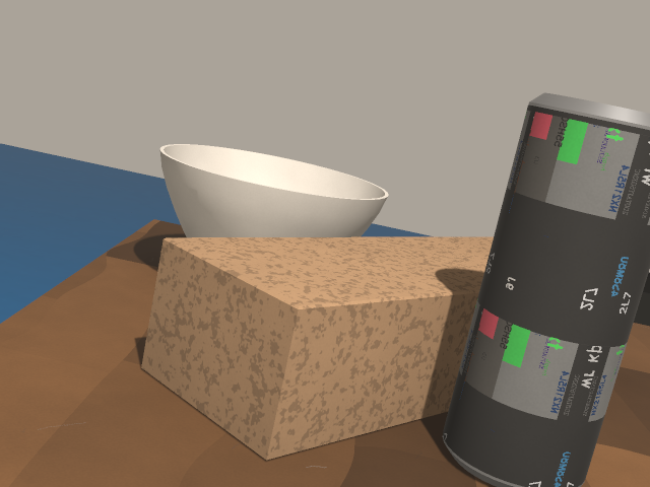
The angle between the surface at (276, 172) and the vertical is 19°.
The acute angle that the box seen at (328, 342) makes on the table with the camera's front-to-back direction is 43°.
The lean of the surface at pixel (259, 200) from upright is 15°.
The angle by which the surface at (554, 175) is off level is 90°.
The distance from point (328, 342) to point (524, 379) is 6.6 centimetres.
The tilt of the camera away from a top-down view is 78°.
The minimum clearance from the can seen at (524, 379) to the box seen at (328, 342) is 1.2 centimetres.
